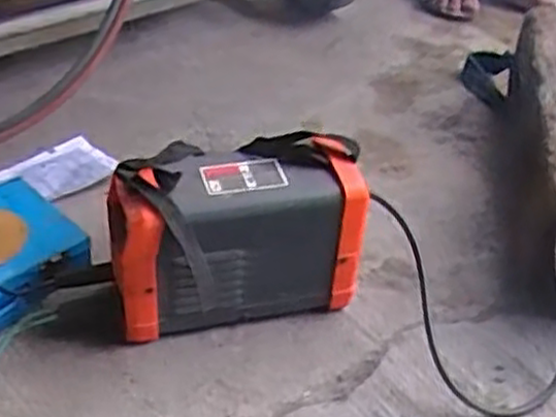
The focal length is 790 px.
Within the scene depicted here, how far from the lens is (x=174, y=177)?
74.0cm

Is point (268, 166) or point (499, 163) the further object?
point (499, 163)

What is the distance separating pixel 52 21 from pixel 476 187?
2.139ft

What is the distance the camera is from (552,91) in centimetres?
96.6

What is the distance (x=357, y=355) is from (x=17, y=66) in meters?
0.671

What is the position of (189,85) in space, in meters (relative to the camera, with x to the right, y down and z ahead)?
(-0.143, -0.199, 1.257)

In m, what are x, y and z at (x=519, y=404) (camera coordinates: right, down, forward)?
(0.234, 0.190, 0.786)

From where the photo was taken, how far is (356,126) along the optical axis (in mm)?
1158

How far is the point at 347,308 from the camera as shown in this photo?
2.802 feet

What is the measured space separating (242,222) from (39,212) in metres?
0.260

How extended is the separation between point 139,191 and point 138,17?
0.653m

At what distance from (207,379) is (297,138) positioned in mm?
262

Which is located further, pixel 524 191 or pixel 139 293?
pixel 524 191

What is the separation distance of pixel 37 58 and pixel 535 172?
0.717 metres

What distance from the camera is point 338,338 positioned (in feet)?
2.716

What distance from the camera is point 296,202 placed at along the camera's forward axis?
2.481 feet

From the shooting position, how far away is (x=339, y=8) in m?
1.442

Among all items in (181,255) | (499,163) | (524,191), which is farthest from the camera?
(499,163)

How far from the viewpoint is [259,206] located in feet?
2.452

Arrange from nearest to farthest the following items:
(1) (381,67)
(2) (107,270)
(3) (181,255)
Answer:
(3) (181,255)
(2) (107,270)
(1) (381,67)

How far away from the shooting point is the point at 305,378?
0.784 metres

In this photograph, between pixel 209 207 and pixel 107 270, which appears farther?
pixel 107 270

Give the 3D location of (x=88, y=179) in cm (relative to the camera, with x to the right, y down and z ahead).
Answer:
(-24.8, -3.8, 101.6)
